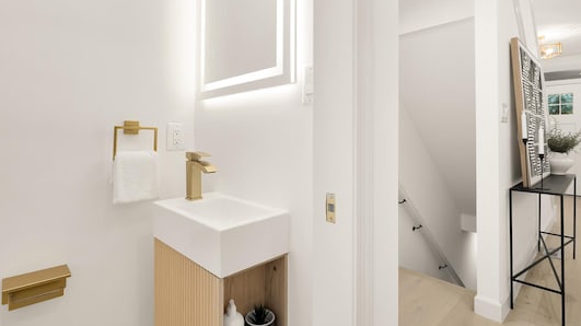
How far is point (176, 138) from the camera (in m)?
1.59
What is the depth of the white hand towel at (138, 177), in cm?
135.4
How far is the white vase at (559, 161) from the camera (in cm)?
256.2
